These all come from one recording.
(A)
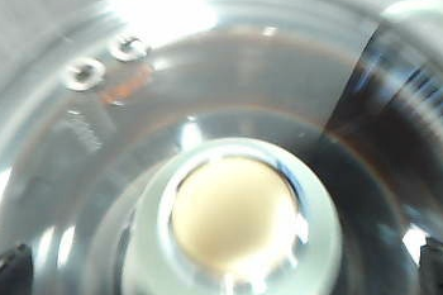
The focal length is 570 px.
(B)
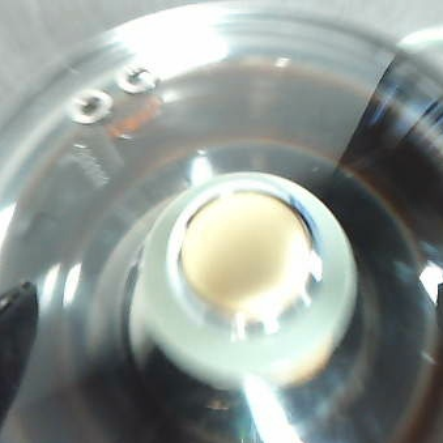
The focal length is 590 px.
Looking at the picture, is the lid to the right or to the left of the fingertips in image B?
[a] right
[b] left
[b] left
